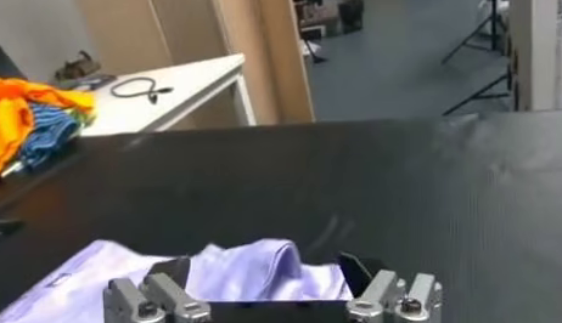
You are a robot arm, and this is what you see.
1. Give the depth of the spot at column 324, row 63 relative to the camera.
3.99 metres.
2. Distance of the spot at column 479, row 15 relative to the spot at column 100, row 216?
3.89 metres.
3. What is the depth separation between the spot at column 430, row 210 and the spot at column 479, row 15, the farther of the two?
3.23 metres.
